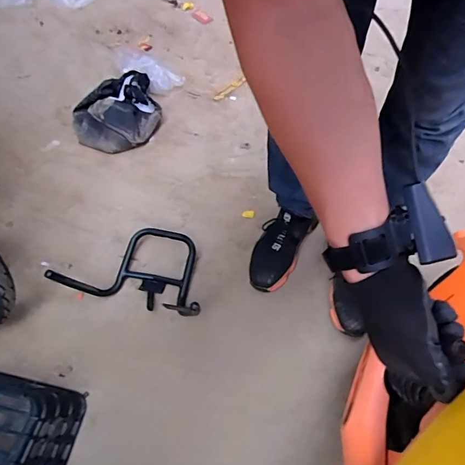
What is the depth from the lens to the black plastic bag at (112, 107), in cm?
119.5
